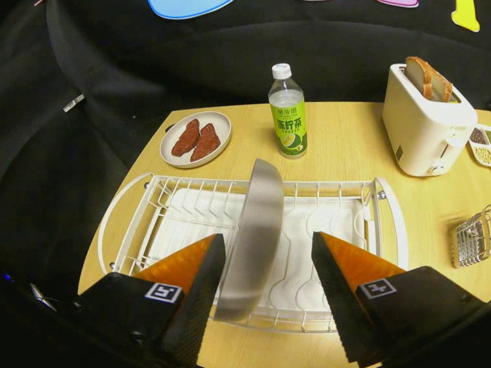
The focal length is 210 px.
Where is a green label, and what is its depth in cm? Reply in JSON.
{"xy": [288, 115], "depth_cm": 35.0}
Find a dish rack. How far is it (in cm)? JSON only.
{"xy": [188, 209], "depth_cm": 37.7}
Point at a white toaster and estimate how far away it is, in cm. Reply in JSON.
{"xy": [428, 125], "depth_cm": 25.3}
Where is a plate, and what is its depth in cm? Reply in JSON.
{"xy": [208, 117], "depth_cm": 57.2}
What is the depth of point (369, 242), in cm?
27.2
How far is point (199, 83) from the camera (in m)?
0.61
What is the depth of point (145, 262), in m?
0.29
